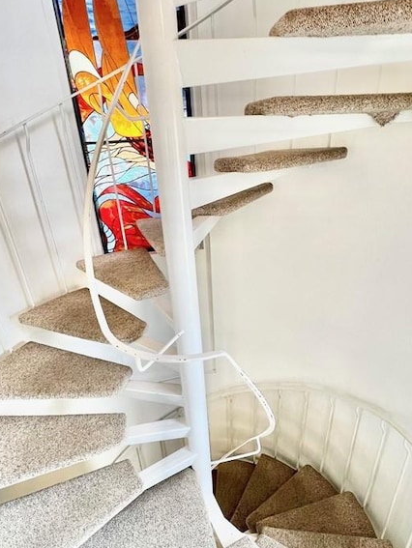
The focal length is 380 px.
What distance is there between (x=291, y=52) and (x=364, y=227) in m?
0.97

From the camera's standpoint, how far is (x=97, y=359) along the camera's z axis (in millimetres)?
1659

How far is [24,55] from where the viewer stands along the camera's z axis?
184 cm

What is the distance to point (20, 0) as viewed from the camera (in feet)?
5.91

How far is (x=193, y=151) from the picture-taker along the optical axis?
1.19 m

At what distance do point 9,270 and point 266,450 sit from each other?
213 cm

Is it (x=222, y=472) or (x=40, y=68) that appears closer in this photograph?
(x=40, y=68)

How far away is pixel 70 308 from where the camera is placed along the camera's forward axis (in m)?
1.80

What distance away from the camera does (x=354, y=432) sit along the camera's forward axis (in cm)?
214

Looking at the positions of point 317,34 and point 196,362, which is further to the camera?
point 196,362

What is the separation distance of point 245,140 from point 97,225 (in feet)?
4.17

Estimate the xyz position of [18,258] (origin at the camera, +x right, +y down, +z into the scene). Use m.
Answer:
(-0.91, -0.06, 1.90)

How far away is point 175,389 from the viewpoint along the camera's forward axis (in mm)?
1677

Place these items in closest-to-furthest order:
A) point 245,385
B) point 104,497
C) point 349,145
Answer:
point 104,497
point 349,145
point 245,385

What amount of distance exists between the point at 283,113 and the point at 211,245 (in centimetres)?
111

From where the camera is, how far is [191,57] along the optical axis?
1039 millimetres

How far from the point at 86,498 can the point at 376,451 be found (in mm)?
1566

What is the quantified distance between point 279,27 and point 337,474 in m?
2.39

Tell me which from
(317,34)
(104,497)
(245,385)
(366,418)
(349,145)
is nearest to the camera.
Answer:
(317,34)

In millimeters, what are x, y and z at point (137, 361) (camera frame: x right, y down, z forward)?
(-258, 340, 1437)

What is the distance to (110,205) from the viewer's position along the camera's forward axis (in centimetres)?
227

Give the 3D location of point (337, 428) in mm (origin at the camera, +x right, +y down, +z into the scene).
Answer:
(804, 954, 2252)

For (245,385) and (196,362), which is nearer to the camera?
(196,362)
